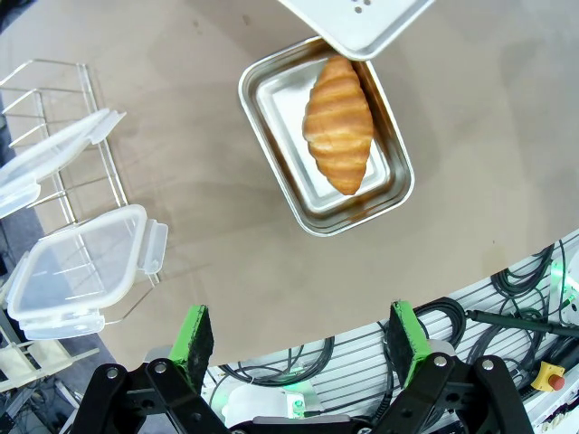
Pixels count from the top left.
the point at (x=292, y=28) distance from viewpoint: 32.1 cm
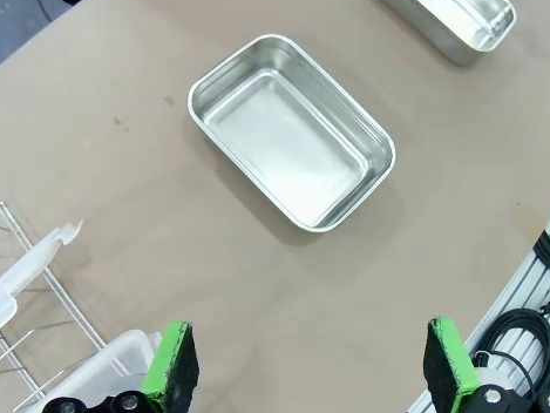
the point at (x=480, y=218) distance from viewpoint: 45.0 cm
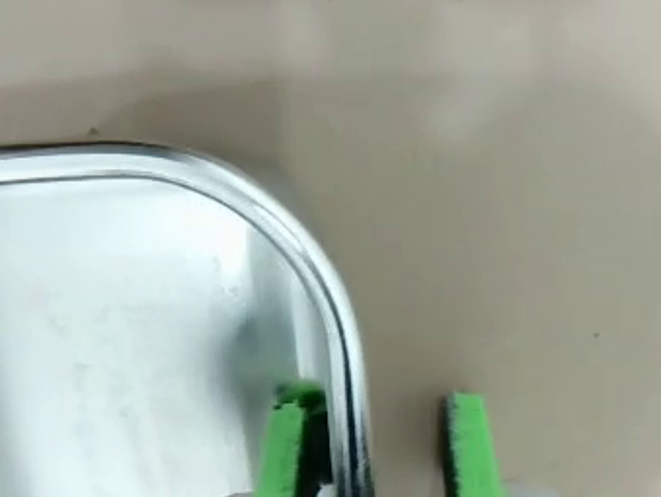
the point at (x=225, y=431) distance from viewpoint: 15.0 cm
